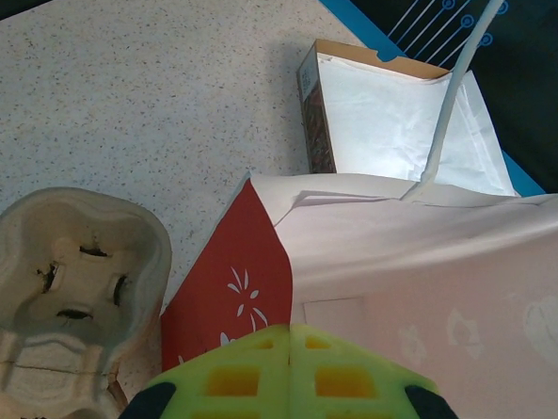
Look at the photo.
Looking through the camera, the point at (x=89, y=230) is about 0.253 m away.
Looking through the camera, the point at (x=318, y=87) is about 0.418 m away.
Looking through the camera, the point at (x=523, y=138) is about 0.558 m away.
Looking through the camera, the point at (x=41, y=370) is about 0.201 m away.
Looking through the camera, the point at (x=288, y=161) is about 0.425 m away.
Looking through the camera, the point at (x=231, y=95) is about 0.429 m away.
